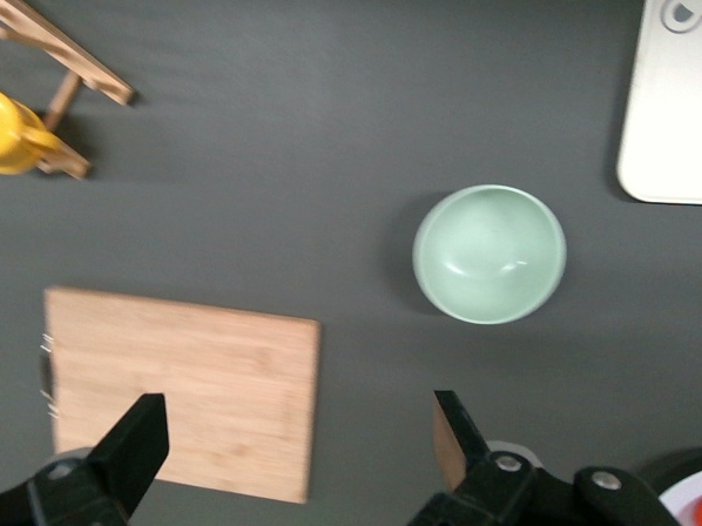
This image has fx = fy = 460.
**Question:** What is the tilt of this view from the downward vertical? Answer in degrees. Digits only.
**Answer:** 14

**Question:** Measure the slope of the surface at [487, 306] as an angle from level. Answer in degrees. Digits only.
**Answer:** 59

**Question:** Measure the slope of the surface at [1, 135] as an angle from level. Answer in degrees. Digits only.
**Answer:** 26

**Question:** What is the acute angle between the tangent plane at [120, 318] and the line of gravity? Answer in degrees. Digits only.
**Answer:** 89

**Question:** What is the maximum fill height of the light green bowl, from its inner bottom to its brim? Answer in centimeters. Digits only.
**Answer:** 4.7

